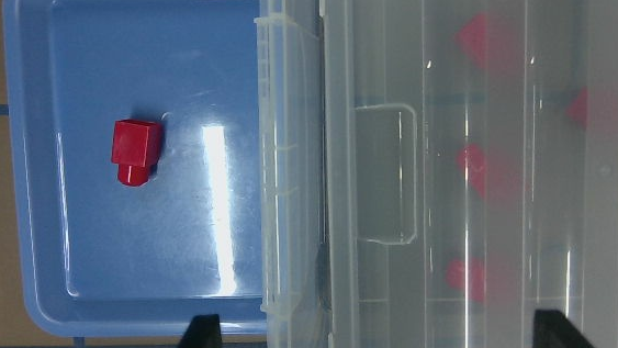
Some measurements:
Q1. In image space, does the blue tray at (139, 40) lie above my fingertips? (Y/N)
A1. Y.

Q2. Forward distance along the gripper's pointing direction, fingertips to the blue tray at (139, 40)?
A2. I'd say 0.319 m.

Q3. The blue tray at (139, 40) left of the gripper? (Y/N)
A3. Y.

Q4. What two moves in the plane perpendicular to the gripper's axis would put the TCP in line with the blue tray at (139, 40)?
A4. You'd move 0.191 m to the left and 0.116 m up.

